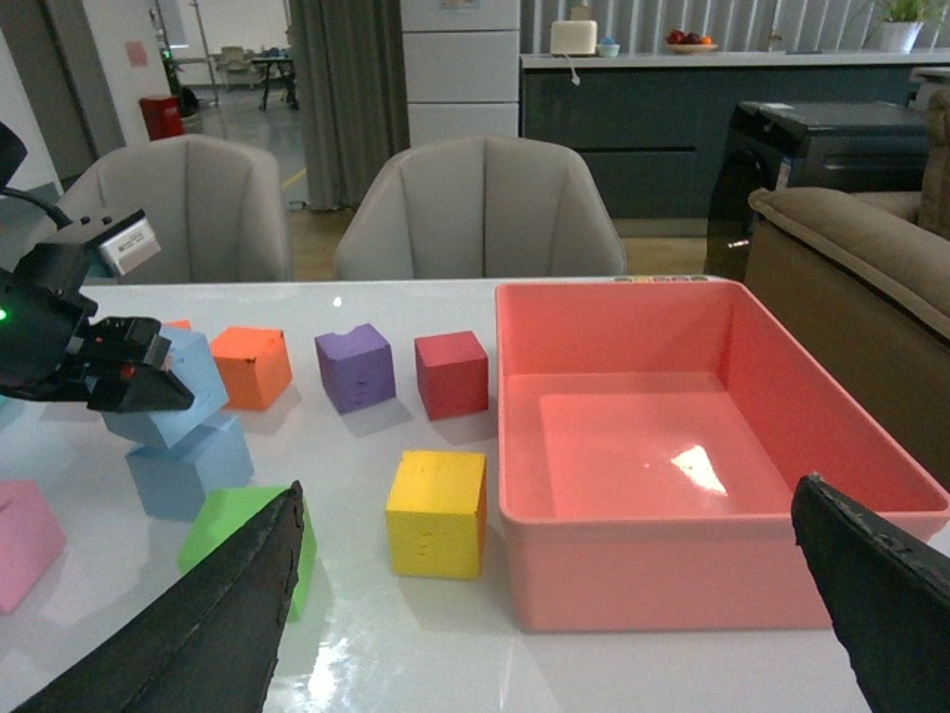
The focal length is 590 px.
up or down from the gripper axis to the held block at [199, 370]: Down.
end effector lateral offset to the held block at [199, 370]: 20.6 centimetres left.
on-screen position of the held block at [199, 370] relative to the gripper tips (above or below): Above.
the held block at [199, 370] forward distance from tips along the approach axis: 28.4 centimetres.
